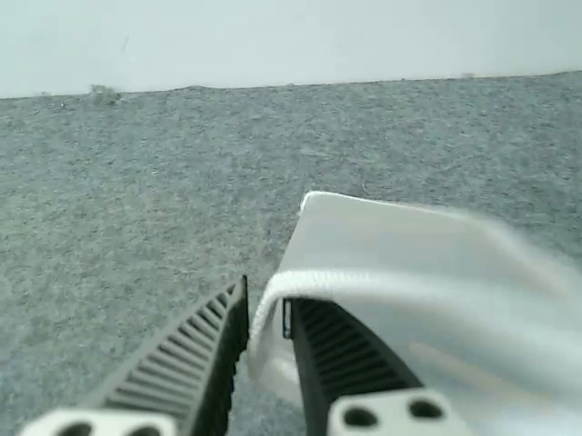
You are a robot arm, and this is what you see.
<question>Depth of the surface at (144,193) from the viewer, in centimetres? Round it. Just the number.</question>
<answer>37</answer>
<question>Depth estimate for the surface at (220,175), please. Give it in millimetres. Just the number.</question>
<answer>381</answer>
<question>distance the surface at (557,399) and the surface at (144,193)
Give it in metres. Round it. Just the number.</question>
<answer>0.33</answer>
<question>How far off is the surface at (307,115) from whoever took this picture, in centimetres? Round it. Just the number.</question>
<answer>43</answer>
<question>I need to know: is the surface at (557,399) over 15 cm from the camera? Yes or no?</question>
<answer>yes</answer>
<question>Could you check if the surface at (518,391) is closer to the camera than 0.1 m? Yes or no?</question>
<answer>no</answer>
